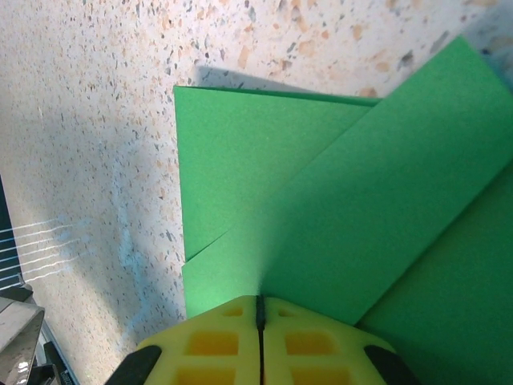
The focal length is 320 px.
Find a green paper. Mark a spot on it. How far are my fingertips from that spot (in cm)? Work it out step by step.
Where the fingertips would meet: pixel (262, 312), depth: about 9.3 cm
Green paper: pixel (335, 237), depth: about 7.1 cm
Forward = object depth - fingertip depth = 7.1 - 9.3 = -2.2 cm
Right of the fingertips: about 1.6 cm
Down from the fingertips: about -2.5 cm
Distance = sqrt(forward^2 + right^2 + down^2) = sqrt((-2.2)^2 + 1.6^2 + (-2.5)^2) = 3.7 cm
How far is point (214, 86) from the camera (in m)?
0.09
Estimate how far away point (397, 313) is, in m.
0.07
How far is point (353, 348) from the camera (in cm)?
6.1
